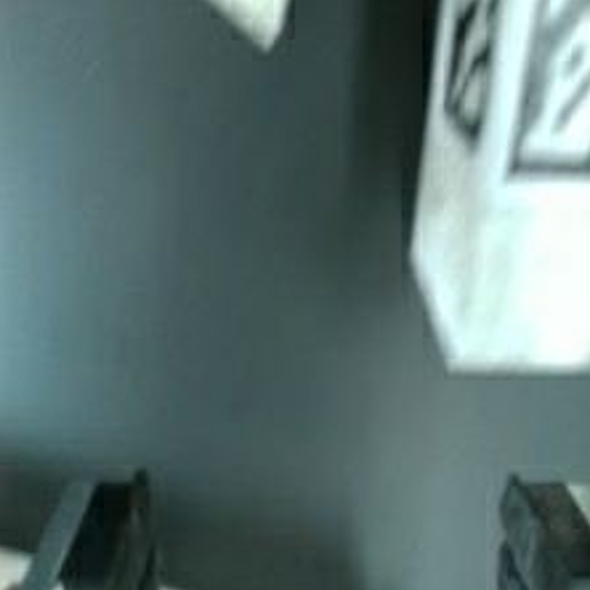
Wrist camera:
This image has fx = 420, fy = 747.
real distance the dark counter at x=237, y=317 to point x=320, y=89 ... 4 centimetres
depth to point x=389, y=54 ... 10 centimetres
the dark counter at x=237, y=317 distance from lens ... 11 centimetres
